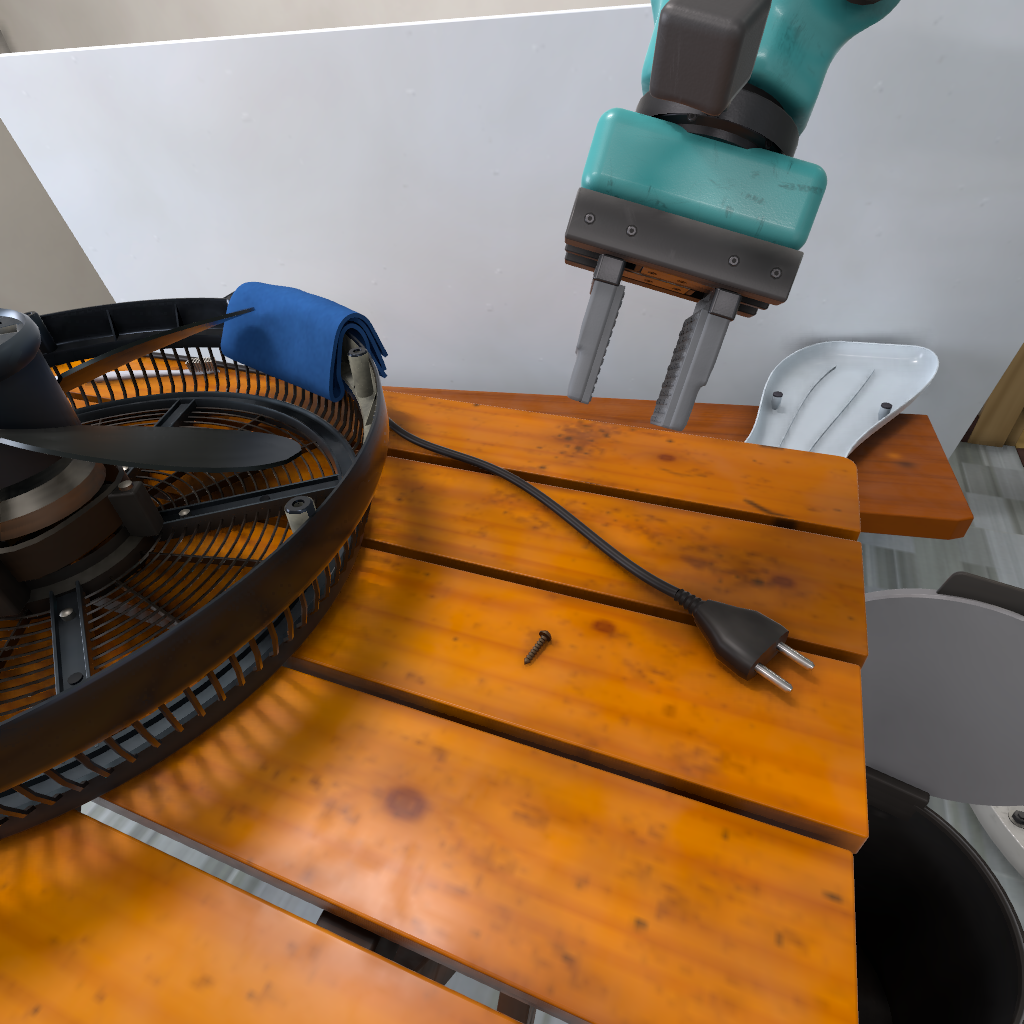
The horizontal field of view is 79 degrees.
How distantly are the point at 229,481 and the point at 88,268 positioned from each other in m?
2.517

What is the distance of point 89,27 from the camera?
1.836 m

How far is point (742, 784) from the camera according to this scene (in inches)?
10.56

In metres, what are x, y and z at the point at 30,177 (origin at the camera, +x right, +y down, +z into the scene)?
(-1.646, -1.143, 2.102)

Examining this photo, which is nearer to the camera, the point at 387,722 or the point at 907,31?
the point at 387,722

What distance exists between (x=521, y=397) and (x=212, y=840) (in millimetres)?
900

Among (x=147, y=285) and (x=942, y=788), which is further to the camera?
(x=147, y=285)

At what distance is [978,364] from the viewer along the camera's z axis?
111.0cm

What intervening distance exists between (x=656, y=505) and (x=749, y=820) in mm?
208

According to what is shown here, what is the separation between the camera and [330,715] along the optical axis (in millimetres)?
307

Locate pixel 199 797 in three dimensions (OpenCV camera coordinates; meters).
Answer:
(-0.142, 0.129, 0.279)

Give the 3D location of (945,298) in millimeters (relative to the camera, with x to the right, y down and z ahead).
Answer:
(721, -355, 1023)

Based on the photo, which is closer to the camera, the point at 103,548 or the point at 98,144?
the point at 103,548

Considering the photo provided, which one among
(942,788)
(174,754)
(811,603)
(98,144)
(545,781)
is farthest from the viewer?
(98,144)

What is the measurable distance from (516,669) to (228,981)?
16.9 cm

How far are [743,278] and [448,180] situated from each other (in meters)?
0.846

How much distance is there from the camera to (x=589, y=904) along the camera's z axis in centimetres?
23.6

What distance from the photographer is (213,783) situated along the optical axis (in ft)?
0.930

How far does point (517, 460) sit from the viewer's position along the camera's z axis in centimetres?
46.7

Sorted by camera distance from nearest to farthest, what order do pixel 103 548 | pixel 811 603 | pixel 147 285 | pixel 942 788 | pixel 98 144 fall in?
pixel 811 603, pixel 103 548, pixel 942 788, pixel 98 144, pixel 147 285

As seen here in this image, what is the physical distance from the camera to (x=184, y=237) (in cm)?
107.5

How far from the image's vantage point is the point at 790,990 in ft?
0.698

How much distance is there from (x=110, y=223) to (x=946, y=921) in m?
1.530
